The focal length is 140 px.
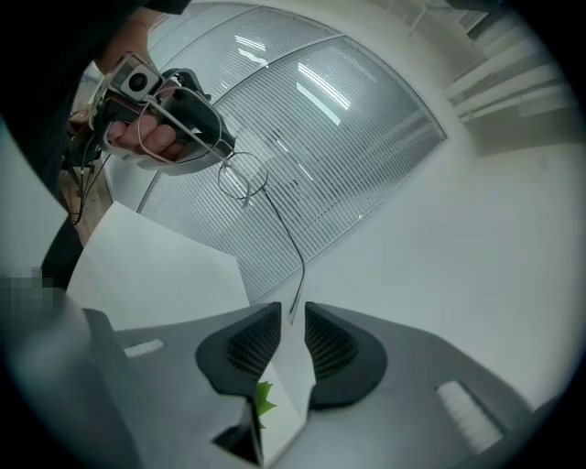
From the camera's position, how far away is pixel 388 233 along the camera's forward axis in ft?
2.041

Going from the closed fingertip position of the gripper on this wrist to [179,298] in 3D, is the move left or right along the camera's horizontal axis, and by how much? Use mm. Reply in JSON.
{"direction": "left", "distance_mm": 332}

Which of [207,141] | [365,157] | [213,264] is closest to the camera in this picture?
[207,141]

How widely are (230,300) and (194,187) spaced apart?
632 millimetres

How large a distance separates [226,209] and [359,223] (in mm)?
679

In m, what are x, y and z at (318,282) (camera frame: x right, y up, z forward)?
(0.130, -0.250, 0.676)

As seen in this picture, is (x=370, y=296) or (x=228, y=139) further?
(x=370, y=296)

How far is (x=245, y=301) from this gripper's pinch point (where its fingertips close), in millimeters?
557

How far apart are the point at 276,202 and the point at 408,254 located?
0.725 m

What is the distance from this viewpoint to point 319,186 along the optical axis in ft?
2.157

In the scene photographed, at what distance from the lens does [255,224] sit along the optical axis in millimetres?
691

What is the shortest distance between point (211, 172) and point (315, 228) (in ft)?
2.067

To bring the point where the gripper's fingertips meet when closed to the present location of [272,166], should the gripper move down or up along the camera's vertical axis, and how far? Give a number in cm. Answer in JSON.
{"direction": "up", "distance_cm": 39.0}

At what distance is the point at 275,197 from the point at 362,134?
58.2 centimetres

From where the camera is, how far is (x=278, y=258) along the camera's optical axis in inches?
28.05

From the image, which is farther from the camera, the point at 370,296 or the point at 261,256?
the point at 261,256

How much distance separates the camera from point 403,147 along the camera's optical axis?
0.599 meters

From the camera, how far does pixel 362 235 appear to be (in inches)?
25.09

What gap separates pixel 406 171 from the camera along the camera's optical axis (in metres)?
0.630

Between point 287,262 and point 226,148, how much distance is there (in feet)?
2.166

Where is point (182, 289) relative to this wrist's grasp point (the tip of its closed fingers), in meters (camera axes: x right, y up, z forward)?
(-0.340, -0.122, 0.245)

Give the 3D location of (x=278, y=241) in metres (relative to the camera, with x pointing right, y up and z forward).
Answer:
(-0.071, -0.040, 0.700)

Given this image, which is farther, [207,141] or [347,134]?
[347,134]

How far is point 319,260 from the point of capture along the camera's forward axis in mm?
673

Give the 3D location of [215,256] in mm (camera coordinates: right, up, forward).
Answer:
(-348, -102, 574)

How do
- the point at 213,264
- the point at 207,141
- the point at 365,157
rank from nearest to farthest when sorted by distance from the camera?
the point at 207,141 < the point at 213,264 < the point at 365,157

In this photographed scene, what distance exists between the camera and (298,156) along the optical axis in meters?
0.635
